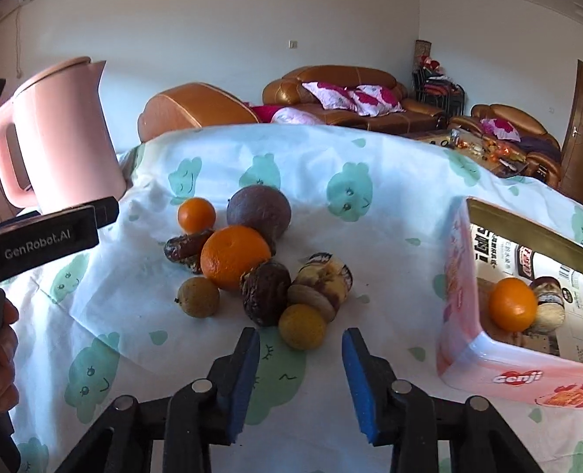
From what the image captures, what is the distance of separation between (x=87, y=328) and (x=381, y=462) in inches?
8.25

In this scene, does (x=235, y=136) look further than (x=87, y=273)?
Yes

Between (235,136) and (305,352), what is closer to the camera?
(305,352)

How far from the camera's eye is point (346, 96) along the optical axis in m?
2.180

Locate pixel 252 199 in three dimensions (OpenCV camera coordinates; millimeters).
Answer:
(-29, -28, 199)

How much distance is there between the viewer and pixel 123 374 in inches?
4.93

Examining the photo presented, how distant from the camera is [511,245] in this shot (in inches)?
7.61

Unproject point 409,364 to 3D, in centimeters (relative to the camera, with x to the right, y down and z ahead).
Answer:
(6.8, 7.2, 13.1)

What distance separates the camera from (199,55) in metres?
1.826

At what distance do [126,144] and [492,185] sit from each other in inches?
93.82

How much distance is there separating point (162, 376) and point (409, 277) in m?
0.182

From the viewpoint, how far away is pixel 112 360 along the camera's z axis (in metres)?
0.131

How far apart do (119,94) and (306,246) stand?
2.266 metres

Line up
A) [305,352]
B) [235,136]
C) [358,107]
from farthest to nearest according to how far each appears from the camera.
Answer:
[358,107]
[235,136]
[305,352]

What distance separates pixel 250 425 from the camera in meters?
0.107

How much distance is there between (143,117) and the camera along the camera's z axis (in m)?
1.416

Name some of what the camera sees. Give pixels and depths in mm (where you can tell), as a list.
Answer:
- yellow fruit (302, 327): 135 mm
- orange (513, 304): 126 mm
- pink box (514, 369): 87 mm
- pink kettle (71, 134)

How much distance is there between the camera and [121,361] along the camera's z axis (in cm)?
13.2
